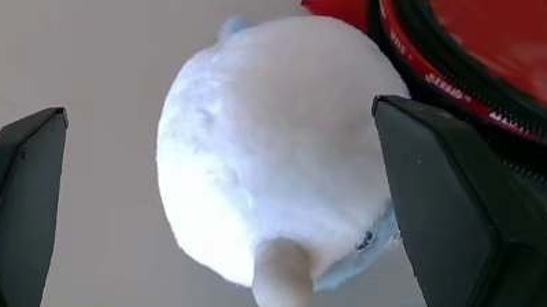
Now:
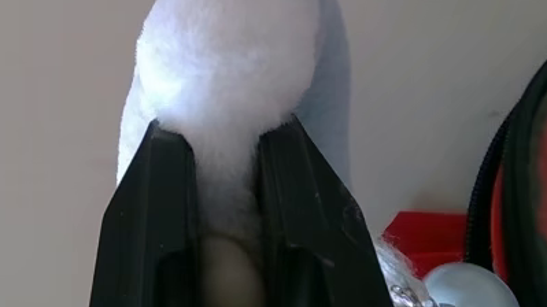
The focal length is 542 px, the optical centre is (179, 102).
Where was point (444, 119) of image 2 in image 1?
out of view
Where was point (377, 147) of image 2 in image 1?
out of view
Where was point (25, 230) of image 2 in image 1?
out of view
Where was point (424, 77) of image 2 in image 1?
out of view
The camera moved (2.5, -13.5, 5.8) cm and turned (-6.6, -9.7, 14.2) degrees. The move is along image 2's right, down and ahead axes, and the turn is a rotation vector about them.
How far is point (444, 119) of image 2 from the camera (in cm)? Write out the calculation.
Same point in image 1: out of view, so can't triangulate
Estimated depth ≈ 18.4 cm
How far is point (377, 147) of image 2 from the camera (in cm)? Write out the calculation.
Same point in image 1: out of view, so can't triangulate
Estimated depth ≈ 18.9 cm
